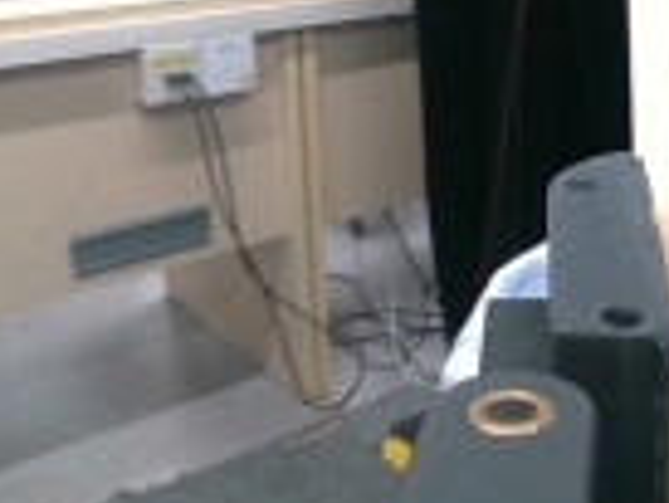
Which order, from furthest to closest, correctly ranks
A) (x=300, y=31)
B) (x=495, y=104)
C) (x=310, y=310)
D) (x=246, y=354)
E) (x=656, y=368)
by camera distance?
1. (x=246, y=354)
2. (x=310, y=310)
3. (x=300, y=31)
4. (x=495, y=104)
5. (x=656, y=368)

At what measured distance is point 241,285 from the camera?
6.583ft

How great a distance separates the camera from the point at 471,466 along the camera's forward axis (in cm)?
6.5

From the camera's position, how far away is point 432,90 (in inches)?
59.48

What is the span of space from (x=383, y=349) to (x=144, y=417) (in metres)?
0.443

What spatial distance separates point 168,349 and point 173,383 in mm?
128

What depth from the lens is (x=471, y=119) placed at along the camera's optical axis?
5.085 feet

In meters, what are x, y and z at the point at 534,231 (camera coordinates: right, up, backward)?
(0.311, 0.030, -1.626)

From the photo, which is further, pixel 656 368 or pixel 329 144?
pixel 329 144

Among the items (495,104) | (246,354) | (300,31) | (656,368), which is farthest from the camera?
(246,354)

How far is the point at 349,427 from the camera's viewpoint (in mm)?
1831

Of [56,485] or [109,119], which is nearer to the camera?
[109,119]

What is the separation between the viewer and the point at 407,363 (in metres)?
2.011

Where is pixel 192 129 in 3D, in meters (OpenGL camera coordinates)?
(-0.202, 0.184, -1.646)

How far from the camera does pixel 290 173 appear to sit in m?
1.761

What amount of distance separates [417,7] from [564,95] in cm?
26.7

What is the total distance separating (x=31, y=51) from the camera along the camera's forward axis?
1.474 m

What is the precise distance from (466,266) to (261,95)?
0.412m

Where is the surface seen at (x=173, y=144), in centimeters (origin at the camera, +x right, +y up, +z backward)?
(-22.8, 16.1, -164.0)

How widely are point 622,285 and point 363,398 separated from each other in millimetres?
1848

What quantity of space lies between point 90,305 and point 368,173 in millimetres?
764

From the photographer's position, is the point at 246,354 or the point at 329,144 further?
the point at 246,354

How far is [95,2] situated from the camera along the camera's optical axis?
1.565m
